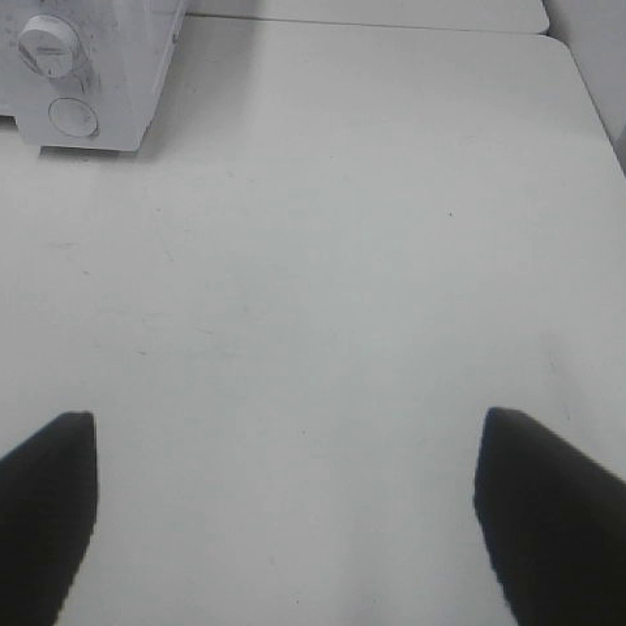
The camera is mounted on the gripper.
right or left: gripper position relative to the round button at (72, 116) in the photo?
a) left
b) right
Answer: b
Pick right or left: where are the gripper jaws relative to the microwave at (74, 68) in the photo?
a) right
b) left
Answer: a
